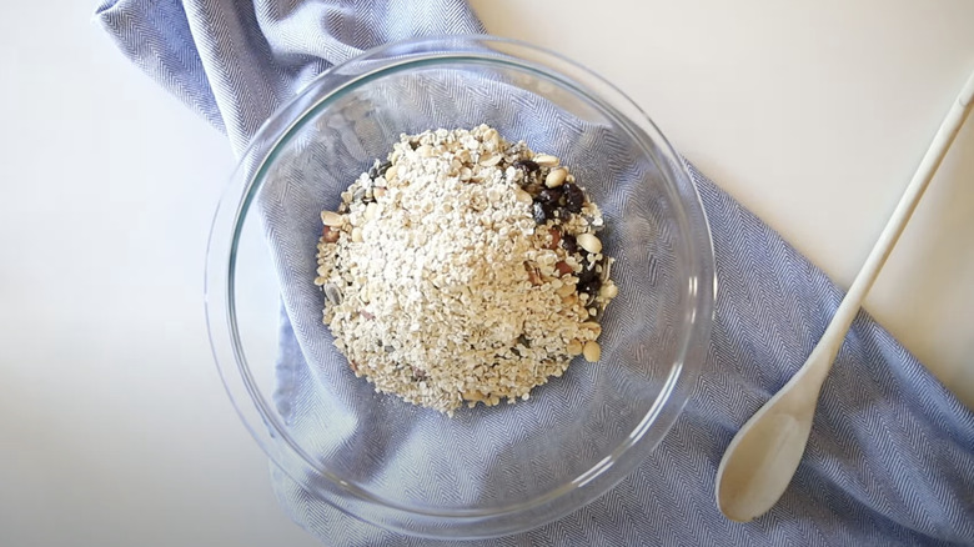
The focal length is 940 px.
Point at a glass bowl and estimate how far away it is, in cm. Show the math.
Pixel: (476, 441)
Opposite edges: (210, 321), (712, 269)
Apparent size = √((712 − 210)² + (321 − 269)²) = 505 px
Real size ≈ 26.1 cm
Depth = focal length × real size ÷ apparent size = 940 × 26.1 ÷ 505 = 48.6 cm
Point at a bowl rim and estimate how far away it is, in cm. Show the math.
Pixel: (272, 425)
Opposite edges: (209, 241), (703, 346)
Apparent size = √((703 − 209)² + (346 − 241)²) = 505 px
Real size ≈ 25.7 cm
Depth = focal length × real size ÷ apparent size = 940 × 25.7 ÷ 505 = 47.8 cm
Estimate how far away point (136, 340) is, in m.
0.518
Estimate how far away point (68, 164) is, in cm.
51.3
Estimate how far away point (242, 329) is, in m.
0.489
